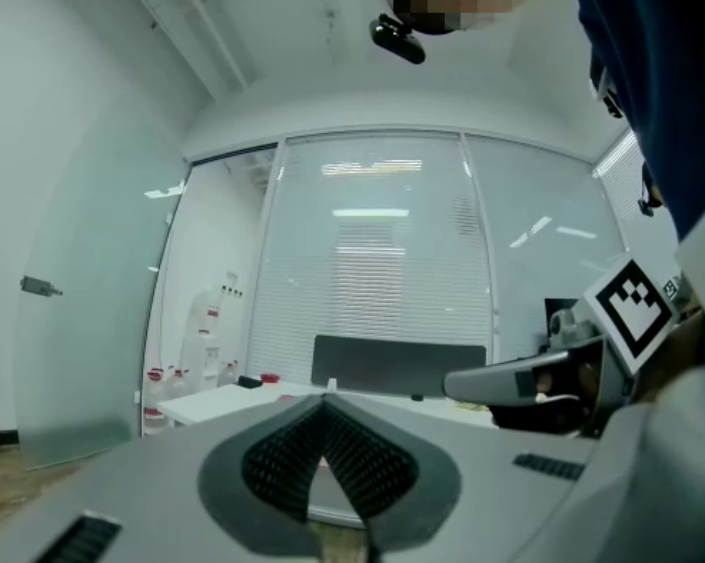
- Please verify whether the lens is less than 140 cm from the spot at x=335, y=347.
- Yep.
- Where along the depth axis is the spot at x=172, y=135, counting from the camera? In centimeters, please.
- Its depth is about 141.0 cm.
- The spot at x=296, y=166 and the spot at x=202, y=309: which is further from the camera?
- It's the spot at x=202, y=309.
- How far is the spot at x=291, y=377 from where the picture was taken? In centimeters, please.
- 99.2 cm, roughly.
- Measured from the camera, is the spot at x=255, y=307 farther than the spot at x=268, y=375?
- Yep.
